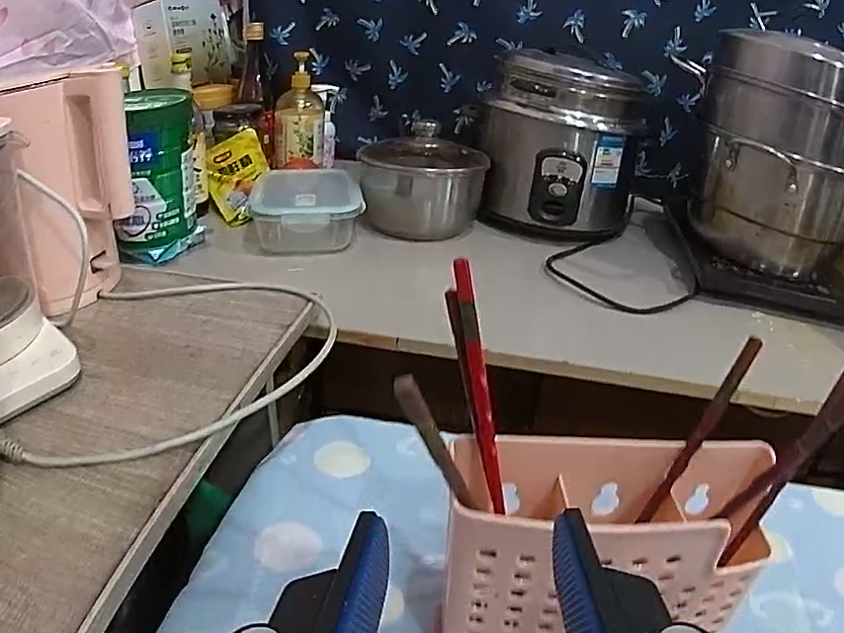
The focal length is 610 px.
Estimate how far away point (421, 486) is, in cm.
48.8
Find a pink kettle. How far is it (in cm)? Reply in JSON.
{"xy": [70, 170], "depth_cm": 47.4}
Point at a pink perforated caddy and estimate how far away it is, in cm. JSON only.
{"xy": [506, 596], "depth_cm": 29.9}
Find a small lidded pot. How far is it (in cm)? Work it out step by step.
Location: (423, 184)
Opposite edges: (357, 166), (479, 198)
Apparent size = sqrt((479 - 357)**2 + (198 - 166)**2) = 126 px
Real size ~ 17.6 cm
Depth = focal length * real size / apparent size = 610 * 17.6 / 126 = 85.2 cm
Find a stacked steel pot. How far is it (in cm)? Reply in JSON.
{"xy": [793, 160], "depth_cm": 65.6}
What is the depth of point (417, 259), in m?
0.78
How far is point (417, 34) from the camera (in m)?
1.00
